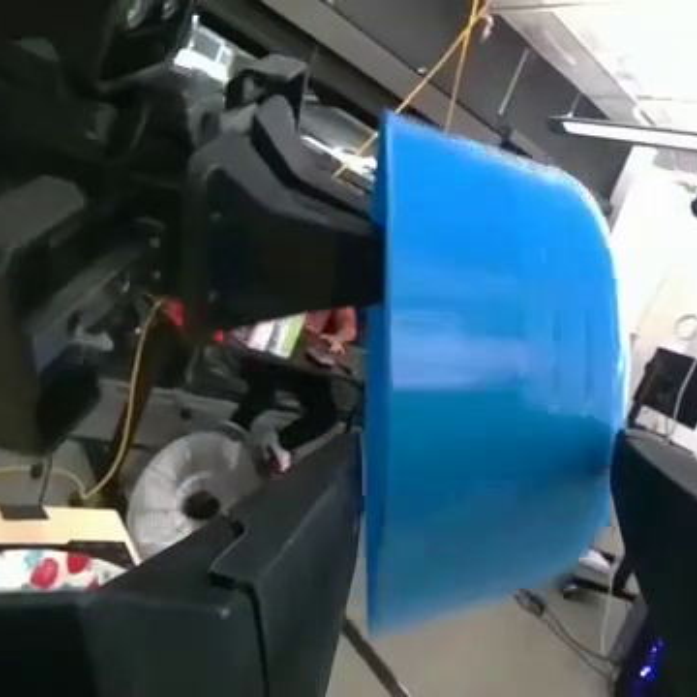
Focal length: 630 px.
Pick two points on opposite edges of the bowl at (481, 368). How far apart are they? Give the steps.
Real size: about 8.4 cm
Edge pixels: (490, 598), (503, 151)
Apparent size = sqrt((503 - 490)^2 + (598 - 151)^2) = 447 px
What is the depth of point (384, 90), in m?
3.698
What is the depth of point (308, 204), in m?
0.184
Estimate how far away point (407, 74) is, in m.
3.725
